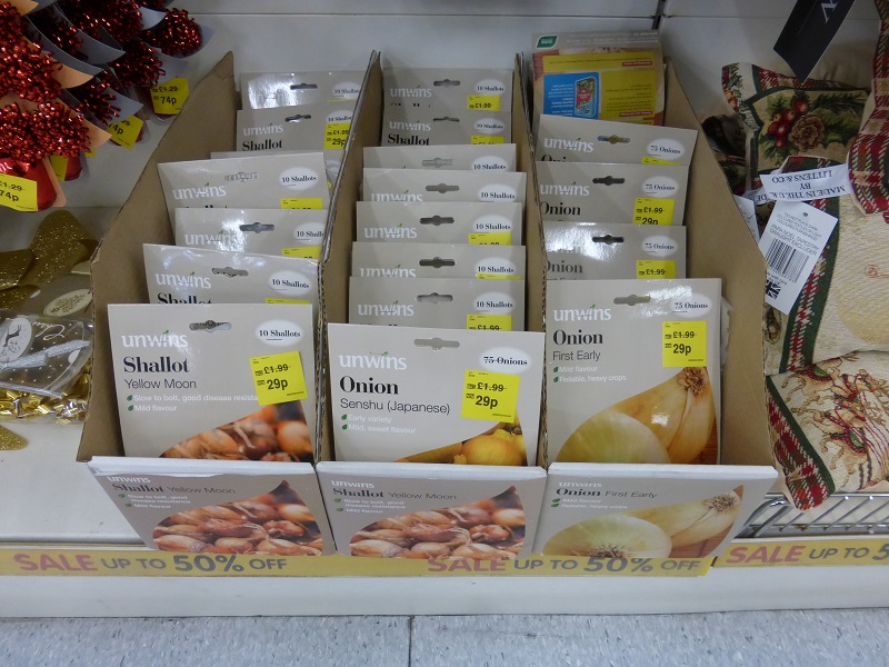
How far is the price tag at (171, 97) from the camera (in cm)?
67.4
